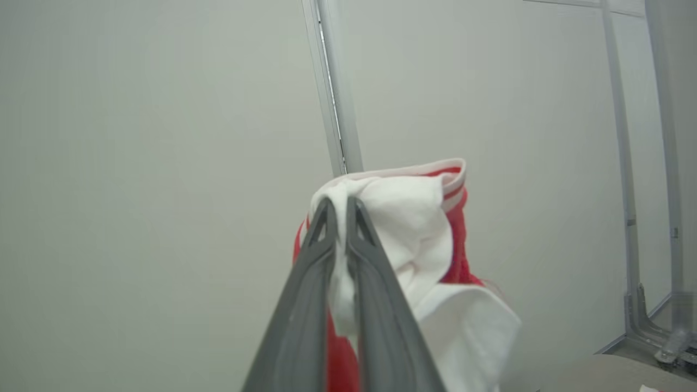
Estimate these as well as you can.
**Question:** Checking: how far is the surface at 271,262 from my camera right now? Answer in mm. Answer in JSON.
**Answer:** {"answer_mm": 529}

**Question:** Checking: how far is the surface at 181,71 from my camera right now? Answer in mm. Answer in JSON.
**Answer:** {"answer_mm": 476}

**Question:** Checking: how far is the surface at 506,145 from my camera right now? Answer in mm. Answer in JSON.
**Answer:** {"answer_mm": 686}

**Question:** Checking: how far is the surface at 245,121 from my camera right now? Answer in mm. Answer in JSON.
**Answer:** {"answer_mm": 511}

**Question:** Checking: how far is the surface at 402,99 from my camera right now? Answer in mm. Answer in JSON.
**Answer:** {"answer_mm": 597}

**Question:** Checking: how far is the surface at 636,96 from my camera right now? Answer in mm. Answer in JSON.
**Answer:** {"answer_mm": 782}

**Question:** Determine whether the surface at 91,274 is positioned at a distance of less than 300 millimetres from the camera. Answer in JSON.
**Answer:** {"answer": false}

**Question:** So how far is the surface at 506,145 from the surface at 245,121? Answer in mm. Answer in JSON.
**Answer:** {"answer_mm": 629}

